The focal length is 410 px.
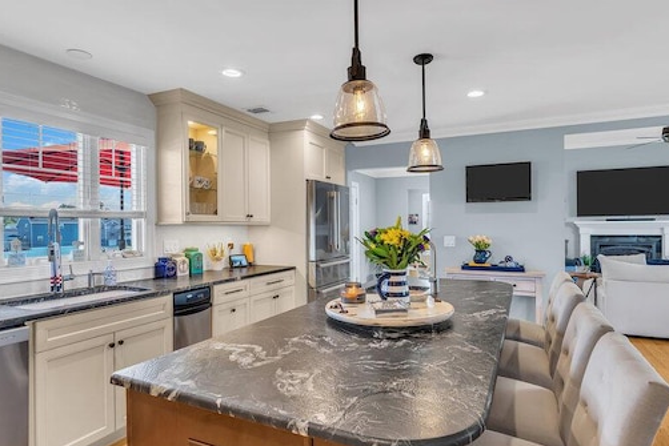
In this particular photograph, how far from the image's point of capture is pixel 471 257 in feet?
16.3

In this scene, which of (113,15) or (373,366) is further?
(113,15)

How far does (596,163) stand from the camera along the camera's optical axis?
7.84m

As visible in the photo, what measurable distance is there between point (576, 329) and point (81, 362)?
2.44m

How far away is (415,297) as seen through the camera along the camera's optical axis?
84.9 inches

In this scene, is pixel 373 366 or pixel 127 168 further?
pixel 127 168

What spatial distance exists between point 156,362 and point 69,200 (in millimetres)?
2073

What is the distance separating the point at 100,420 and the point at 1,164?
164 cm

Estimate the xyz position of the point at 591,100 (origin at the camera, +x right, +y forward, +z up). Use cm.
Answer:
(233, 385, 111)

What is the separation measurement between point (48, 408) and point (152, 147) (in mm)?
2085

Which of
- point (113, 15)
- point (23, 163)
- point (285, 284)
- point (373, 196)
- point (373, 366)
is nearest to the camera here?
point (373, 366)

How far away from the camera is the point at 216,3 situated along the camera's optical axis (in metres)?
2.09

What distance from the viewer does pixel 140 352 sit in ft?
8.42

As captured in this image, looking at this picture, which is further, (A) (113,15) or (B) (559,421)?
(A) (113,15)

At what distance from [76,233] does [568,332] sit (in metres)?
3.10

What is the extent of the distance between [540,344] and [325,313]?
52.6 inches

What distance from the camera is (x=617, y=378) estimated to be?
1027mm

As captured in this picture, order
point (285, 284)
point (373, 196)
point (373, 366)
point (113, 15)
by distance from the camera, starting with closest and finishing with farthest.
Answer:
point (373, 366), point (113, 15), point (285, 284), point (373, 196)

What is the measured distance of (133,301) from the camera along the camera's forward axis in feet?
8.29

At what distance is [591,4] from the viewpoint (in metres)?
2.17

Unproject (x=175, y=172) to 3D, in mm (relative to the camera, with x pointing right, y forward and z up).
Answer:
(-1323, 3417, 419)

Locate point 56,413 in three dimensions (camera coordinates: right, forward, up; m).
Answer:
(-1.45, 2.12, -1.00)

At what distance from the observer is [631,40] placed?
2616 mm
